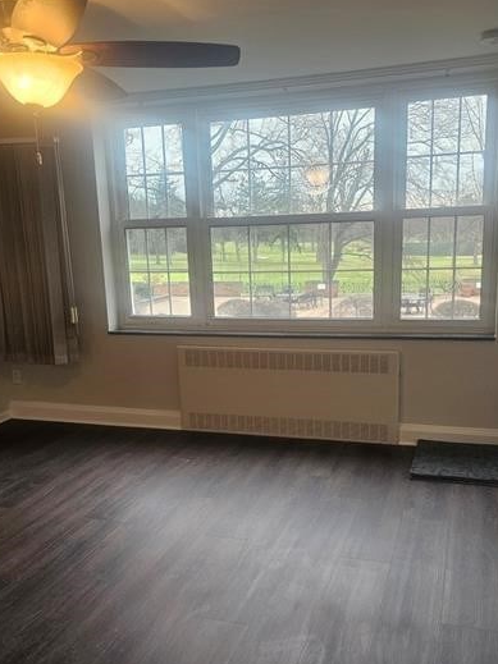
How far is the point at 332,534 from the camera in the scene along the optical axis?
282 centimetres

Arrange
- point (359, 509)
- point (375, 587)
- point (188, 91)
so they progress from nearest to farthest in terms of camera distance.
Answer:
point (375, 587) < point (359, 509) < point (188, 91)

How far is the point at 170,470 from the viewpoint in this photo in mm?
3727

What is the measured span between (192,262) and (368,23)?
2.03 m

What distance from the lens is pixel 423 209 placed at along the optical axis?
388cm

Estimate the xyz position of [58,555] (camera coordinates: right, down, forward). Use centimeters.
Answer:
(-88, 104, 273)

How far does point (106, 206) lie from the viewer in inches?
178

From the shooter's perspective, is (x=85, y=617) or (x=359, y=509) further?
(x=359, y=509)

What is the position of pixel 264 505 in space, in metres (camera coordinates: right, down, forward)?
(0.08, 0.94, 3.17)

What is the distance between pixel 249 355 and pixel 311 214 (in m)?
1.06

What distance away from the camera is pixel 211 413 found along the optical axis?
4.36m

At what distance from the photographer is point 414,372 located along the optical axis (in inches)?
155

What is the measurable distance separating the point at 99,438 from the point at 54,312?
0.97m

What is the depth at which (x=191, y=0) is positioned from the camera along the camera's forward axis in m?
2.63

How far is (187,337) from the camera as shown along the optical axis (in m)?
4.42

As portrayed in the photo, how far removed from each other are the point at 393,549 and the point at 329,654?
781mm

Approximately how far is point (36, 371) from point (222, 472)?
200cm

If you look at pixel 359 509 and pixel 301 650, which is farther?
pixel 359 509

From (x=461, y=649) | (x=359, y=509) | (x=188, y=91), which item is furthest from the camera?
(x=188, y=91)

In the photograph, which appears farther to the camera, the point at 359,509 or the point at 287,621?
the point at 359,509

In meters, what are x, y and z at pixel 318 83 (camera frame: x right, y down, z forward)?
(0.44, -1.55, 3.87)

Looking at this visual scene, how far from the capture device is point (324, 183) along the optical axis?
4.09 metres

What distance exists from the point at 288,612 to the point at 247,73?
3.06 metres
